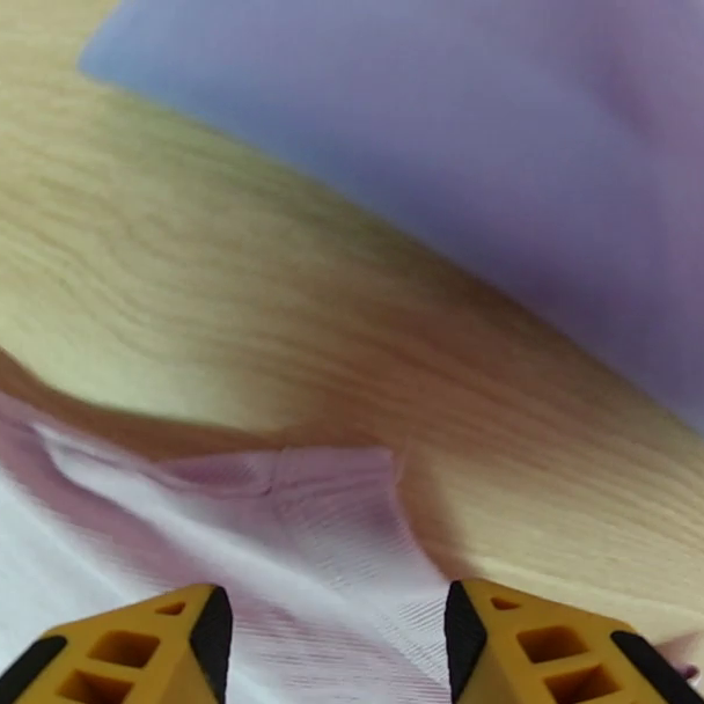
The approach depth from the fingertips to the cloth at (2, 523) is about 27mm.
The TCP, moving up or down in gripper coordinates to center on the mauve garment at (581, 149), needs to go 86mm up.
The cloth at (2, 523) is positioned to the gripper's left.
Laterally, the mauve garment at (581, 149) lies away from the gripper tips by 50mm right.
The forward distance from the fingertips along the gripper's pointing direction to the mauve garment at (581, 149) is 39mm.
